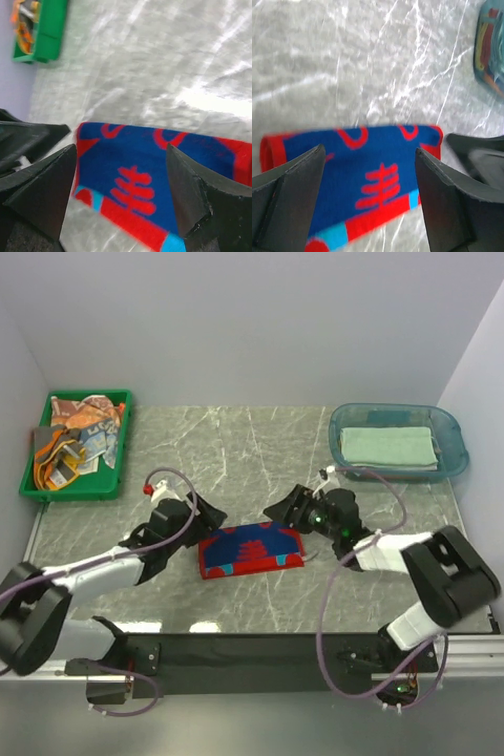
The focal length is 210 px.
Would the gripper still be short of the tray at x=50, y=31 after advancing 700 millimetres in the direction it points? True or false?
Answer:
false
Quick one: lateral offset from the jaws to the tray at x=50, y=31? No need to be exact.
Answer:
left by 176 millimetres
